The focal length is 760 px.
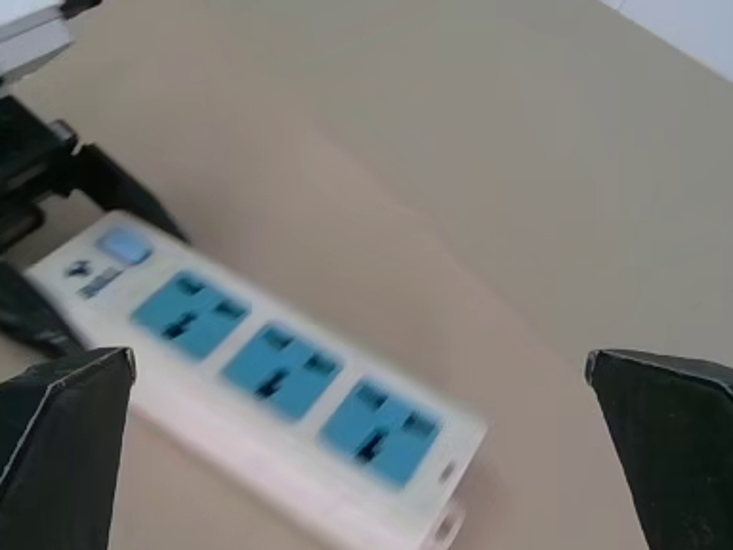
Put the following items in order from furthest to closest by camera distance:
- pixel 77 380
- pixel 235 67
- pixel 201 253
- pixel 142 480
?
pixel 235 67
pixel 201 253
pixel 142 480
pixel 77 380

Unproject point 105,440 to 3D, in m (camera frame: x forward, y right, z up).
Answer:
(0.091, -0.032, -0.020)

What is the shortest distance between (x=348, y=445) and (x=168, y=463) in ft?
0.219

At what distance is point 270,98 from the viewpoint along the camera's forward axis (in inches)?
18.50

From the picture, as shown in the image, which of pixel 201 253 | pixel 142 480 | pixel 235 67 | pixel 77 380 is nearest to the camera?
pixel 77 380

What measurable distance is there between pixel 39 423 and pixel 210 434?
8.41 inches

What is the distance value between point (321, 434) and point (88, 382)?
0.200 metres

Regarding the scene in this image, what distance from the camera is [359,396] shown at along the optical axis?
29.4 cm

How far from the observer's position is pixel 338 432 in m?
0.280

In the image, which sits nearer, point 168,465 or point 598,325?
point 168,465

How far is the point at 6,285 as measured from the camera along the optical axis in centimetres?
27.3

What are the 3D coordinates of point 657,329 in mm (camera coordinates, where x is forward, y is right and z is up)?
(417, 155, -29)

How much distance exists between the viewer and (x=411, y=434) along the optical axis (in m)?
0.289

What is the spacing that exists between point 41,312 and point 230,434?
0.278ft

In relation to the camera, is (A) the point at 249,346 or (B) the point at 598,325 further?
(B) the point at 598,325

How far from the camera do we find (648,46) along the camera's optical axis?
649 millimetres

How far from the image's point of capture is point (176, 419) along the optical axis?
27.9cm

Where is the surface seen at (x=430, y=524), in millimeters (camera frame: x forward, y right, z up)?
(268, 22, -88)

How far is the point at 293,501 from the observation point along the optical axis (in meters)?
0.271

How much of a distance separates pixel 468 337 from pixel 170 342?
0.152 m

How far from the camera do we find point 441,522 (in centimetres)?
28.4

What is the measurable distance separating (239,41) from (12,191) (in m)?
0.253

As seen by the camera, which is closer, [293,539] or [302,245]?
[293,539]
